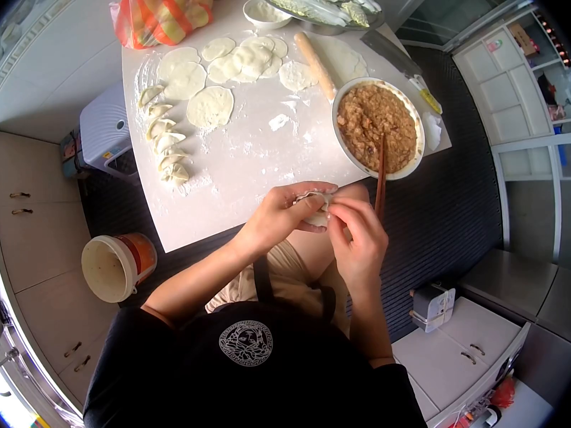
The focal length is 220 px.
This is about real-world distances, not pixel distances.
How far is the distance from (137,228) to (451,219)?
6.770 ft

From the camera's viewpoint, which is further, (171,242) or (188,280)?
(171,242)

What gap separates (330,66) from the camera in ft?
1.402

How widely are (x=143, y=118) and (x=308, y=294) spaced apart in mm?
537

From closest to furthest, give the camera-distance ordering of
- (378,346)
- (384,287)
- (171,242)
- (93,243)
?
(378,346)
(171,242)
(93,243)
(384,287)

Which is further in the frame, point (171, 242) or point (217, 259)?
point (171, 242)

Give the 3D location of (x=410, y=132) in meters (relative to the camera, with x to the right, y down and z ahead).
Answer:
(0.274, -0.179, 0.401)

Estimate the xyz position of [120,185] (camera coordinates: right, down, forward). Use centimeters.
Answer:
(-94.1, -16.9, 99.6)

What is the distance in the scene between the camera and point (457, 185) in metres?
1.264

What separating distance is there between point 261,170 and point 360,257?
26.8 cm

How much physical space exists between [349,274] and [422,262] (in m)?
1.213

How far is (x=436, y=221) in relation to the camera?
119.9cm

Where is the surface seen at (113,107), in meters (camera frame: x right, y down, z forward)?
(-0.625, -0.401, 0.553)

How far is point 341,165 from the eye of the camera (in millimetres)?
450

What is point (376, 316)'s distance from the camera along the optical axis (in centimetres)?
29.3

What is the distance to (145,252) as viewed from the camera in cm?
89.9

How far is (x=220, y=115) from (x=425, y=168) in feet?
4.440

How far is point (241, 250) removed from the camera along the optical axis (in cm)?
25.2

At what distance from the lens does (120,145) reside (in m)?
0.606

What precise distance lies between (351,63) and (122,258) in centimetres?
102.9

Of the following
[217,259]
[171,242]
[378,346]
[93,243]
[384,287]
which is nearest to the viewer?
[217,259]

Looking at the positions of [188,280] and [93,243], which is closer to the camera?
[188,280]

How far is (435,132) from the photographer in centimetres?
43.8
